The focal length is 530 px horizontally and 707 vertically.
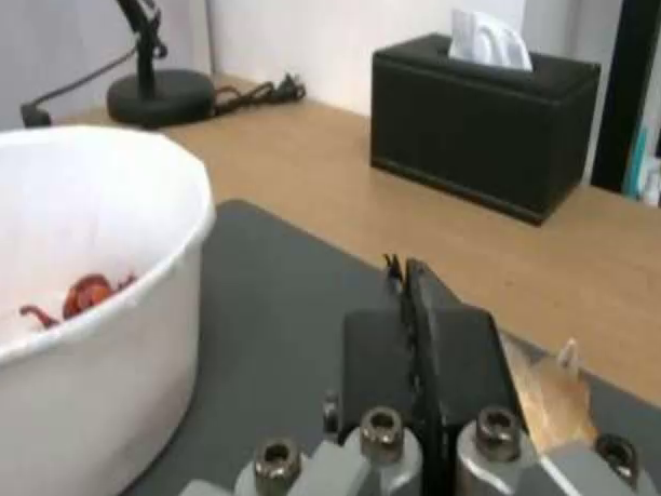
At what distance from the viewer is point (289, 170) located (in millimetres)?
599

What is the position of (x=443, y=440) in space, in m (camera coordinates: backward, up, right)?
(-0.095, -0.027, 0.021)

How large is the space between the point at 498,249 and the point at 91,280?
0.325m

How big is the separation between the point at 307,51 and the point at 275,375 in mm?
544

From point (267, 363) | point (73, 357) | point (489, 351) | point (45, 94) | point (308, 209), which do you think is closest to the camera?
point (489, 351)

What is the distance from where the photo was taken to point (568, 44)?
2.388 ft

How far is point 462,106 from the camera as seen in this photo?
1.651 ft

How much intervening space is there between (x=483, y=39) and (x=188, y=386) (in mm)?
390

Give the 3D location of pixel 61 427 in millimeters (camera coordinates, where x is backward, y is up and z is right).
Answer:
(-217, -55, -110)

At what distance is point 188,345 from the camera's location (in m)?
0.294

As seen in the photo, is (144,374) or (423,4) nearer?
(144,374)

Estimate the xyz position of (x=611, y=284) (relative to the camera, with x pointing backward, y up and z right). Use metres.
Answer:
(-0.410, -0.022, 0.228)

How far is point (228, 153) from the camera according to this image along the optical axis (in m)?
0.643

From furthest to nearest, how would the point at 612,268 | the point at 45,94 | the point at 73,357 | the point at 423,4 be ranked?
the point at 45,94 → the point at 423,4 → the point at 612,268 → the point at 73,357

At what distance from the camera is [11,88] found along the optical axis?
100.7cm

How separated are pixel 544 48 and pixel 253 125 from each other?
38.4 cm

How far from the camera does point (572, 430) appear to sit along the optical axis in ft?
0.723

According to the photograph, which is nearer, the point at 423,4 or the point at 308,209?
the point at 308,209

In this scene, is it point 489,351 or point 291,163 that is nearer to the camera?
point 489,351

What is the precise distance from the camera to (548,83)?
1.539 feet

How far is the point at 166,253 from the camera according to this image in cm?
35.9

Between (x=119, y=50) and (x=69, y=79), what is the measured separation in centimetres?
13.0

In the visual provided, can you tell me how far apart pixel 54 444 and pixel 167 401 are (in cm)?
6.5
